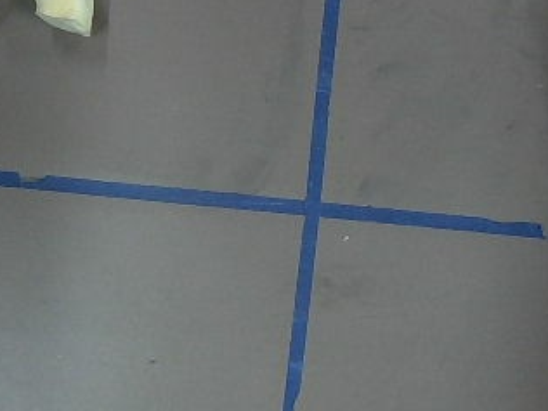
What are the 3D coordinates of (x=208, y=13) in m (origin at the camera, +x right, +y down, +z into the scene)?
(-0.042, -0.125, 0.517)

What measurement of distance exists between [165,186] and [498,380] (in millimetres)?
257

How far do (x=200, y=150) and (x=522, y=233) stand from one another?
0.725ft

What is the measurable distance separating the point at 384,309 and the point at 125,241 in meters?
0.18

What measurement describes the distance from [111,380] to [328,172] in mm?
197

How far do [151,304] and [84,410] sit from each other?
8.2cm

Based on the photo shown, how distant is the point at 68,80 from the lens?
51.8 cm

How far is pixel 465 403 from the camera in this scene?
0.54 m

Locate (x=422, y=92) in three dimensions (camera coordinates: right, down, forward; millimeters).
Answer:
(98, -74, 526)

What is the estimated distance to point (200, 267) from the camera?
0.53 m

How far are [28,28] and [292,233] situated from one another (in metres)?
0.22

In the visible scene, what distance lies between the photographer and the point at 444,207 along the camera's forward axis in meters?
0.53

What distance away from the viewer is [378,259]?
532 mm

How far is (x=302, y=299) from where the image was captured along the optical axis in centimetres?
53.2

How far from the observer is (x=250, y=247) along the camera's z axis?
1.734 ft

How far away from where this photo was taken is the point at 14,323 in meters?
0.53

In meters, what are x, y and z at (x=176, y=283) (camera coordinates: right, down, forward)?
(-0.064, 0.051, 0.528)

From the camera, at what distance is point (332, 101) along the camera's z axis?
52.4cm
